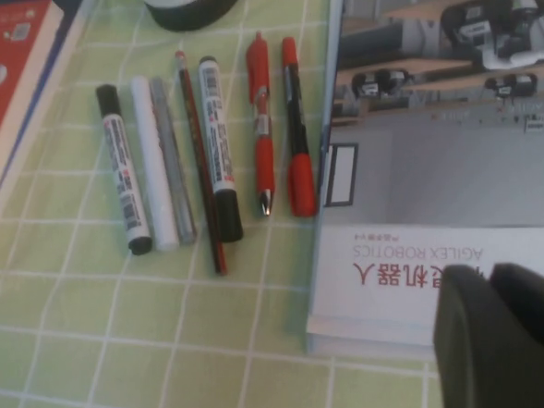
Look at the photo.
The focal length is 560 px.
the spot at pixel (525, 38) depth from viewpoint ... 340 mm
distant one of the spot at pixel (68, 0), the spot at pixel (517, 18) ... The spot at pixel (68, 0)
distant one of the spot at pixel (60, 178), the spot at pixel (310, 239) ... The spot at pixel (60, 178)
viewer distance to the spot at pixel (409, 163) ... 327 mm
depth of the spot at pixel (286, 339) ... 317 mm
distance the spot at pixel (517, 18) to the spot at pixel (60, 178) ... 329 mm
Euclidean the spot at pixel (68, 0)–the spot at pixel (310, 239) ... 312 mm
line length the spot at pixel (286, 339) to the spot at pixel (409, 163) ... 124 mm
